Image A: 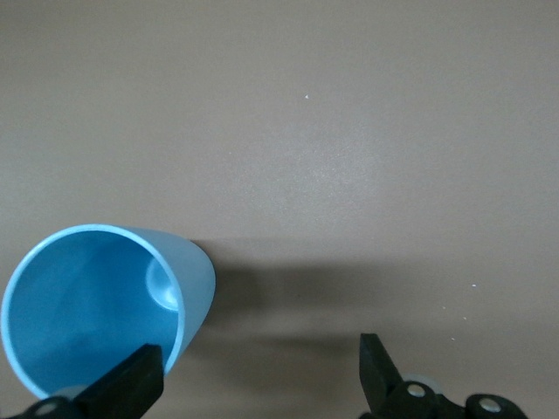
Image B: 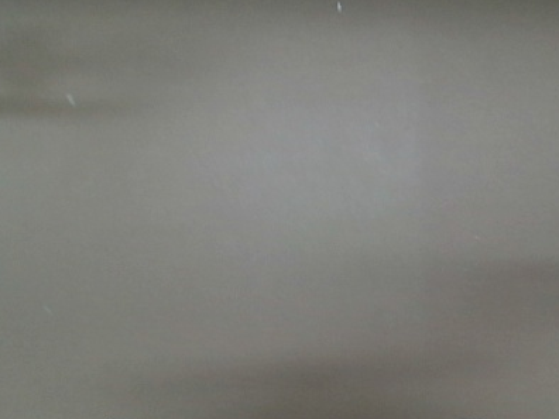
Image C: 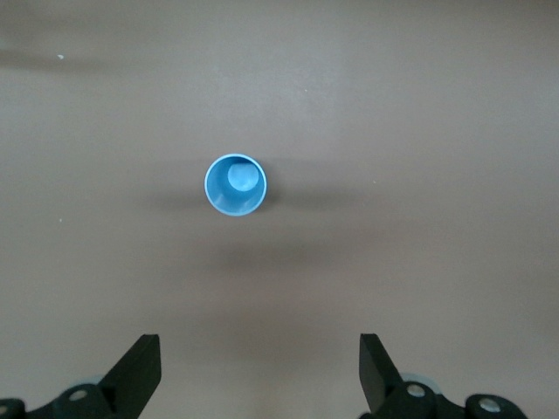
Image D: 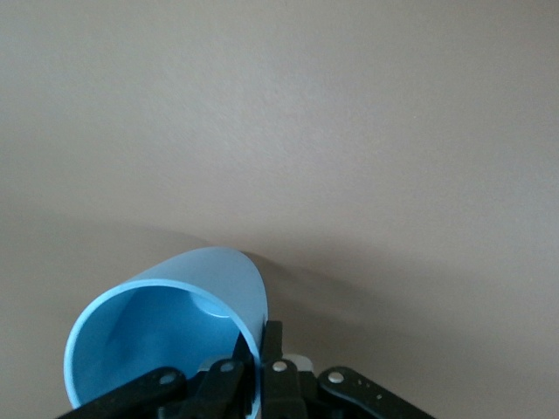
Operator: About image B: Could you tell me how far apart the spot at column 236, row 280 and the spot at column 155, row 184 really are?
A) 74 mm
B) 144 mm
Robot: B
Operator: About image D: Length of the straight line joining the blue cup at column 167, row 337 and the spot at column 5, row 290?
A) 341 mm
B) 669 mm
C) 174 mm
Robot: C
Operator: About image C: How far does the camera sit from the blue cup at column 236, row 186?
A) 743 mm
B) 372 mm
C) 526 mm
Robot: C
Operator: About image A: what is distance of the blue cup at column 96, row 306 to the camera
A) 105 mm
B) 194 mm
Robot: B
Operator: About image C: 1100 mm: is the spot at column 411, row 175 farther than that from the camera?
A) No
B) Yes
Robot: A
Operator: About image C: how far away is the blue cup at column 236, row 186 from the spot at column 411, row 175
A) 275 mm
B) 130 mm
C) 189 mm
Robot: A
